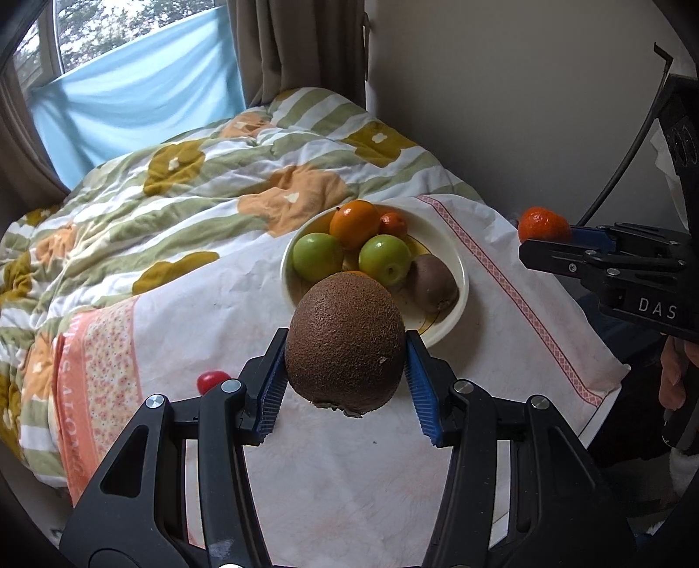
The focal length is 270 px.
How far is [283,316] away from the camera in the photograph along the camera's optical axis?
0.277 m

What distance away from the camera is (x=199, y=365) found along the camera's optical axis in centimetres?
23.8

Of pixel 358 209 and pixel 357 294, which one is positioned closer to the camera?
pixel 357 294

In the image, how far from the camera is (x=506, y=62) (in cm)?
50.9

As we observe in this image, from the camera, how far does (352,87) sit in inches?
45.52

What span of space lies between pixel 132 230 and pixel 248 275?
570 millimetres

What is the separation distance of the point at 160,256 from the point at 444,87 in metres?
1.058

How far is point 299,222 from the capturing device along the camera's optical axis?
1.993ft

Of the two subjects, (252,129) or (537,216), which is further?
(252,129)

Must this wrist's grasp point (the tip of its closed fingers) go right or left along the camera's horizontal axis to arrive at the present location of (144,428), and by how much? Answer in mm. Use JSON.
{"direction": "left", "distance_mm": 59}

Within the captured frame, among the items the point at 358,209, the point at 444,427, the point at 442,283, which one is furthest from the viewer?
the point at 358,209

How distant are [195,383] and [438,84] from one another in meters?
1.100

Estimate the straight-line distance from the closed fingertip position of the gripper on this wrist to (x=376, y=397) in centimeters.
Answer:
4.5

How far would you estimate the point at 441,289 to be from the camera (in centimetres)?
25.3

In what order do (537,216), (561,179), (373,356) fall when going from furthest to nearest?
(561,179), (537,216), (373,356)

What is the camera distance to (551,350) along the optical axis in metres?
0.247

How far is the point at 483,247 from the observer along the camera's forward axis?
1.113 ft

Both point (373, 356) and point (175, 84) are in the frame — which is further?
point (175, 84)

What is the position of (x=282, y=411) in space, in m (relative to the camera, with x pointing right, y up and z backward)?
(-0.061, -0.134, -0.218)

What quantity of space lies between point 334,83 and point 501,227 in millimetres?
1199

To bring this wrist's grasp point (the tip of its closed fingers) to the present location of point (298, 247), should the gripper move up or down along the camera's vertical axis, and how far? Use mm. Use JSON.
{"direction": "up", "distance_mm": 55}

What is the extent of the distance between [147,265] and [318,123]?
752mm

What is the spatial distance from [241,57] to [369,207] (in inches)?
42.96

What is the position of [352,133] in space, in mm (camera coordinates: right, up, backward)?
(15, 467, -861)

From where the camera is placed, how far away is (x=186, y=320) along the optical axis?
0.880ft

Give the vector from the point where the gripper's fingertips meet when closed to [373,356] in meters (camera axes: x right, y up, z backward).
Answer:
(0.009, 0.005, 0.043)

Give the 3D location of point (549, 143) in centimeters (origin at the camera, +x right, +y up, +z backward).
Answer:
(56.2, 34.7, -53.2)
